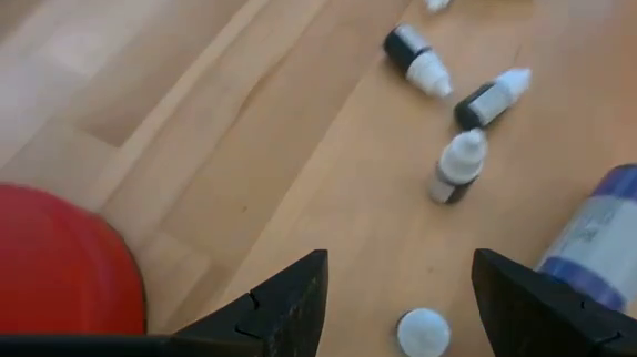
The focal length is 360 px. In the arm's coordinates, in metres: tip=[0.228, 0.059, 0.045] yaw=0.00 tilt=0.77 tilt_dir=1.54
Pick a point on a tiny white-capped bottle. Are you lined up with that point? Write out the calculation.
Tiny white-capped bottle: pixel (413, 55)
Where the gripper would land if it went straight down: (378, 296)
Gap right in the image: about 0.020 m
Gap up in the image: about 0.123 m
Image right, in the arm's axes = (cos(yaw), sin(yaw)) = (cos(0.00), sin(0.00)) = (1.000, 0.000)
Image up, in the arm's axes = (-sin(yaw), cos(yaw)) = (0.000, 1.000)
Move = gap right * image right + gap up * image up = 0.020 * (1.000, 0.000) + 0.123 * (0.000, 1.000) = (0.020, 0.123) m
Goal = tip + move = (0.228, 0.059) + (0.020, 0.123) = (0.248, 0.182) m
Distance to move = sqrt(0.020^2 + 0.123^2) = 0.125 m
Lined up (within 0.02 m)? 0.125 >= 0.02, so no
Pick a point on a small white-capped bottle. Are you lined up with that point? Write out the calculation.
Small white-capped bottle: pixel (479, 109)
Where the gripper would land if it went straight down: (378, 296)
Gap right in the image: about 0.051 m
Gap up in the image: about 0.087 m
Image right, in the arm's axes = (cos(yaw), sin(yaw)) = (cos(0.00), sin(0.00)) = (1.000, 0.000)
Image up, in the arm's axes = (-sin(yaw), cos(yaw)) = (0.000, 1.000)
Move = gap right * image right + gap up * image up = 0.051 * (1.000, 0.000) + 0.087 * (0.000, 1.000) = (0.051, 0.087) m
Goal = tip + move = (0.228, 0.059) + (0.051, 0.087) = (0.279, 0.146) m
Distance to move = sqrt(0.051^2 + 0.087^2) = 0.101 m
Lined up (within 0.02 m)? 0.101 >= 0.02, so no
